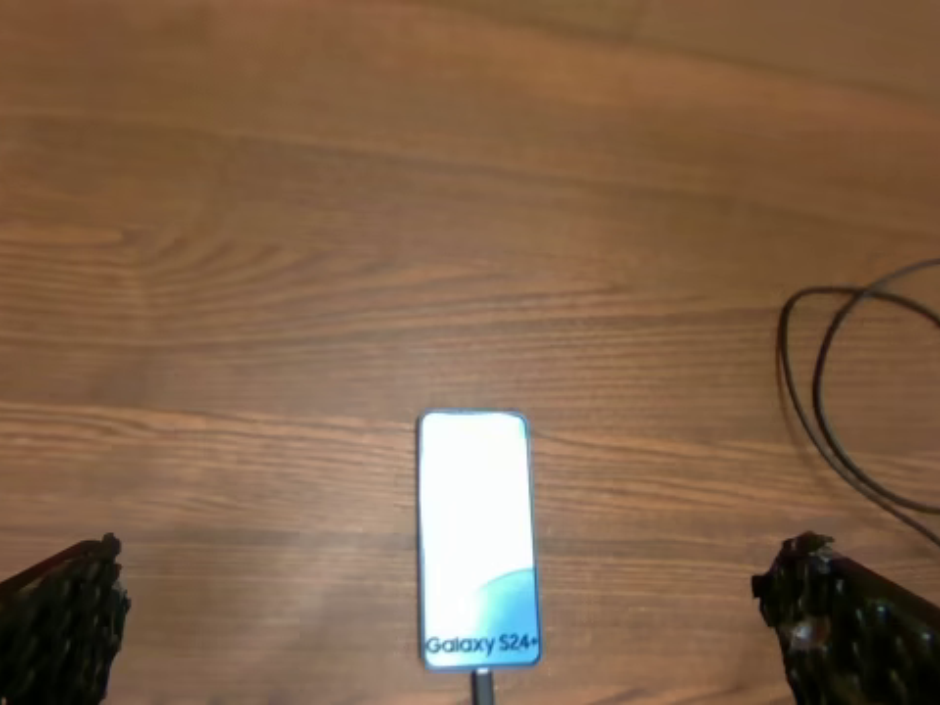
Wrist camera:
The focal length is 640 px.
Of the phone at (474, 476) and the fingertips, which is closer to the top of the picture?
The phone at (474, 476)
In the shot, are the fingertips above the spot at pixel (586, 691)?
Yes
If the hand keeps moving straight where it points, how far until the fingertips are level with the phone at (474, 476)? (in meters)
Approximately 0.269 meters
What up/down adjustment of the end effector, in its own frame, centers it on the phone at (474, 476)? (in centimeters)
Down by 18.4 centimeters
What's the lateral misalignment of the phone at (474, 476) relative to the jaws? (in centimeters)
Right by 3.2 centimeters
